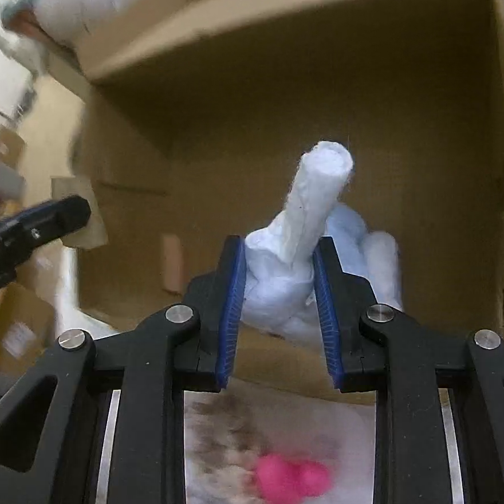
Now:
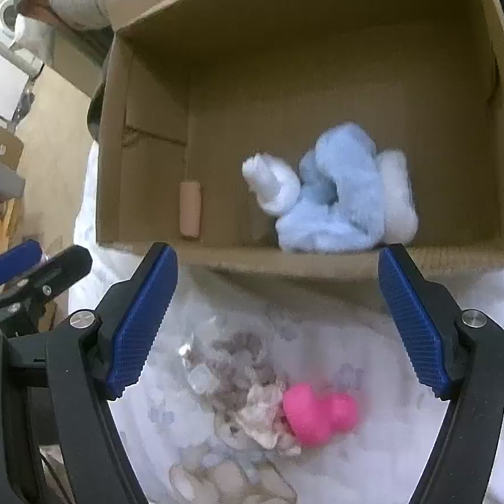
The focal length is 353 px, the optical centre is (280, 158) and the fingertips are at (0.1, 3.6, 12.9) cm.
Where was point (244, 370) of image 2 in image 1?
[223, 432]
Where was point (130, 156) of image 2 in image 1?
[106, 214]
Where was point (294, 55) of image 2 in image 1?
[284, 107]
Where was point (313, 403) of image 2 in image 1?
[285, 471]
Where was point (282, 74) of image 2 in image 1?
[270, 127]
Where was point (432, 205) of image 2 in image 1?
[420, 303]
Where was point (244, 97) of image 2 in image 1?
[231, 149]
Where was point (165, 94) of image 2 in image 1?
[144, 141]
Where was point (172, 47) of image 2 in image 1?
[151, 88]
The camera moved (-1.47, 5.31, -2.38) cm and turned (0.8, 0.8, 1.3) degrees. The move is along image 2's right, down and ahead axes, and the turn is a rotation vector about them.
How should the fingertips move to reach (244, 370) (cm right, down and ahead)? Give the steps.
Same point in image 1: (223, 432)
Lens distortion: too large to triangulate
Depth ≈ 21.9 cm
Right of the camera ≈ -2.5 cm
Down from the camera ≈ 15.2 cm
From the fingertips = (right, down, depth) − fingertips = (-2.5, 15.2, 21.9) − (0.1, 3.6, 12.9) = (-2.6, 11.6, 9.0) cm
Is that point where the fingertips would close? no
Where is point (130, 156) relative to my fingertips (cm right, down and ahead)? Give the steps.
Same point in image 1: (106, 214)
Lens distortion: too large to triangulate
Depth ≈ 27.7 cm
Right of the camera ≈ -12.5 cm
Down from the camera ≈ -0.2 cm
From the fingertips = (right, down, depth) − fingertips = (-12.5, -0.2, 27.7) − (0.1, 3.6, 12.9) = (-12.6, -3.8, 14.8) cm
Is that point where the fingertips would close? no
